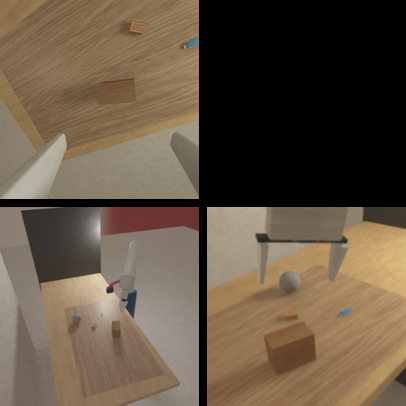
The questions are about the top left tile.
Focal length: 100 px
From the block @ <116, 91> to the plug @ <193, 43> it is 19 cm.
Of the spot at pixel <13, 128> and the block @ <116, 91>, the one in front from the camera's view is the block @ <116, 91>.
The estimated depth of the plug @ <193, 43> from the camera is 19 cm.
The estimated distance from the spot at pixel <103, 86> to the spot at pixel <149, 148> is 125 cm.
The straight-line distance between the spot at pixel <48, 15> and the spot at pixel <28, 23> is 6 cm.
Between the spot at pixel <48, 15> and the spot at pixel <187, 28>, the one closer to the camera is the spot at pixel <187, 28>.
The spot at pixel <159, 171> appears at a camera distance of 117 cm.
